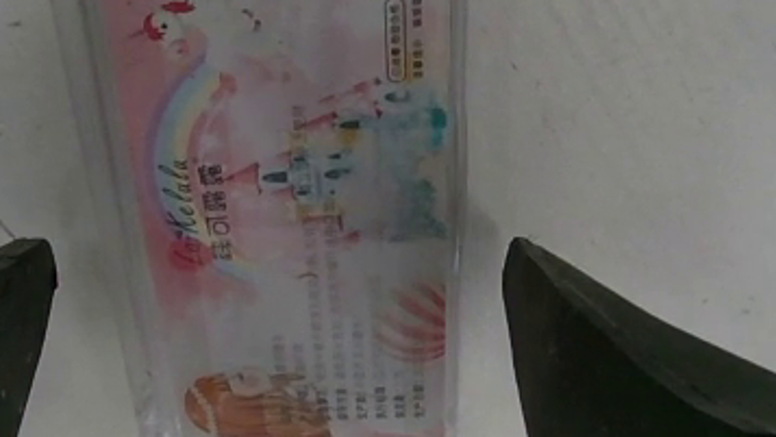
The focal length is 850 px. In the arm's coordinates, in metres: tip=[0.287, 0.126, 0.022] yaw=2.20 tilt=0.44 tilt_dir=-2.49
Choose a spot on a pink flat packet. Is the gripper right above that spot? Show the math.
Pink flat packet: pixel (281, 151)
Spot straight below the gripper: (275, 257)
Error right in the picture: about 0.001 m
Error up in the picture: about 0.022 m
Picture right, in the arm's axes = (cos(yaw), sin(yaw)) = (cos(2.20), sin(2.20)) = (-0.589, 0.808)
Picture up, in the arm's axes = (-sin(yaw), cos(yaw)) = (-0.808, -0.589)
Move = error right * picture right + error up * picture up = 0.001 * (-0.589, 0.808) + 0.022 * (-0.808, -0.589) = (-0.018, -0.012) m
Target = tip + move = (0.287, 0.126) + (-0.018, -0.012) = (0.269, 0.114) m
Length of the move = sqrt((-0.018)^2 + (-0.012)^2) = 0.022 m
Lined up (within 0.02 m)? 0.022 >= 0.02, so no
